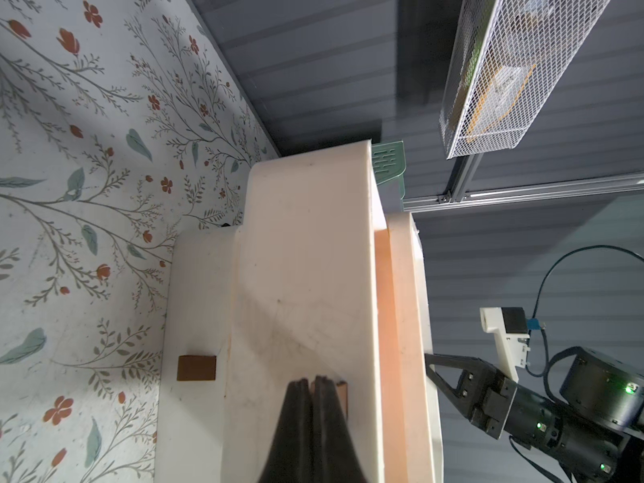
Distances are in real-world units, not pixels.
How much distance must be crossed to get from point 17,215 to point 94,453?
173 mm

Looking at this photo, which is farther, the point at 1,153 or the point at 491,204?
the point at 491,204

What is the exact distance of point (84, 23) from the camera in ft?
0.694

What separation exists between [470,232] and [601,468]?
0.616 m

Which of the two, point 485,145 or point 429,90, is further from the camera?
point 429,90

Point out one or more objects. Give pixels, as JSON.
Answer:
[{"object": "small brown handle", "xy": [341, 394]}]

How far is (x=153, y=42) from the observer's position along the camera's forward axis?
0.283 meters

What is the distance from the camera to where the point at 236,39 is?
1.431 feet

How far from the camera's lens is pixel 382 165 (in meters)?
0.548

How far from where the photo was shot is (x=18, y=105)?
167mm

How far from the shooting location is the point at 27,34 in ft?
0.571

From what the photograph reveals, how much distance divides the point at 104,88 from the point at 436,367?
18.90 inches

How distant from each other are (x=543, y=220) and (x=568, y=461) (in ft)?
2.208

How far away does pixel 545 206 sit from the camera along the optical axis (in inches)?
32.20

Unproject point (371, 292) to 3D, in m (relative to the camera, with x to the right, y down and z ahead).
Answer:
(0.018, 0.017, 0.098)

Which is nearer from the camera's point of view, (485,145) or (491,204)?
(485,145)

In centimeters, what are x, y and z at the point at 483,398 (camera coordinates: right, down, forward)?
(19.9, 18.3, 34.8)

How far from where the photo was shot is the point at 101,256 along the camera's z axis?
0.213 meters
